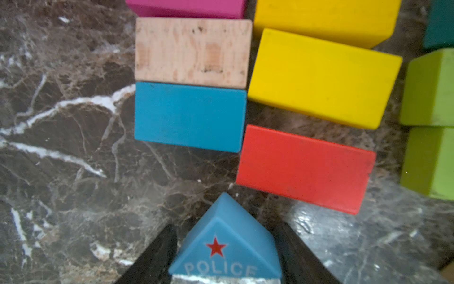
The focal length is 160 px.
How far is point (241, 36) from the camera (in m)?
0.07
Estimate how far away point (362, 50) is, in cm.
6.8
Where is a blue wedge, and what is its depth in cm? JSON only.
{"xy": [226, 245], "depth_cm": 7.2}
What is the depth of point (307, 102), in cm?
7.4
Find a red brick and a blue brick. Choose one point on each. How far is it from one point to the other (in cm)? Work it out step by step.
Red brick: pixel (304, 169), depth ~ 7.7 cm
Blue brick: pixel (190, 115), depth ~ 8.2 cm
Offset across the image ~ 6.2 cm
Depth offset = 8.2 - 7.7 = 0.5 cm
Straight-line distance = sqrt(offset across the image**2 + depth offset**2) = sqrt(6.2**2 + 0.5**2) = 6.2 cm
